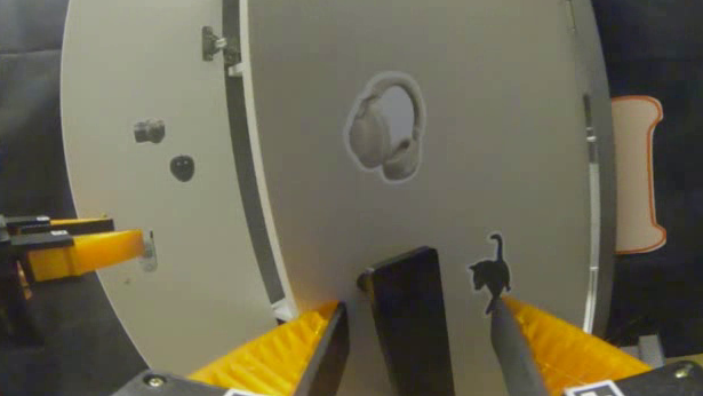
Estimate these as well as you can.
Question: What depth does the camera see the surface at (538, 337) at?
Answer: 105mm

Question: How much deeper does the surface at (471, 135) sit in the image than the surface at (368, 192)?
Answer: 26mm

Question: From where this photo was taken, how far away is the surface at (591, 64)?
Answer: 210mm

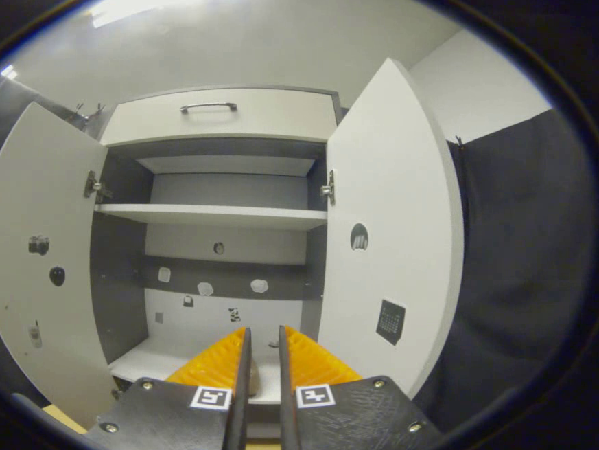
Question: What depth does the camera see the surface at (226, 393) at?
Answer: 56mm

Question: From where this photo was taken, how far away is the surface at (343, 151)?
Answer: 307mm

